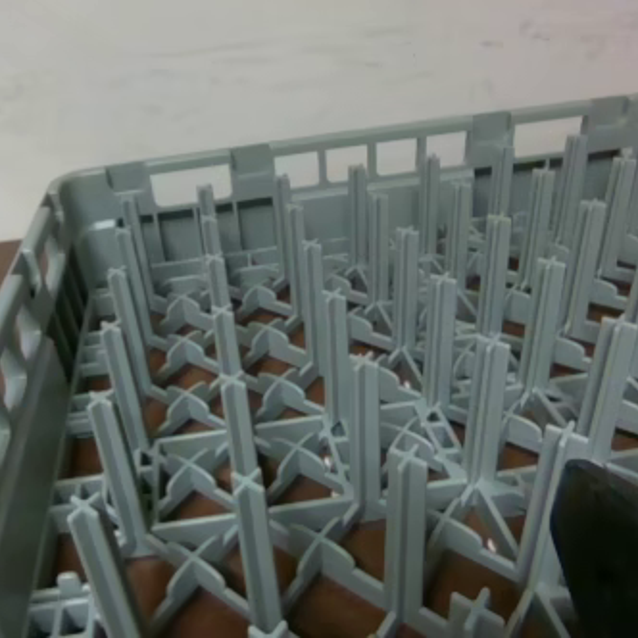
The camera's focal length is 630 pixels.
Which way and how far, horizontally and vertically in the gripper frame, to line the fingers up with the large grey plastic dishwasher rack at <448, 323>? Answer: Right by 10.7 cm; down by 7.7 cm.
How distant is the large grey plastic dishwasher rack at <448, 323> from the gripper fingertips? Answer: 24.9 cm.
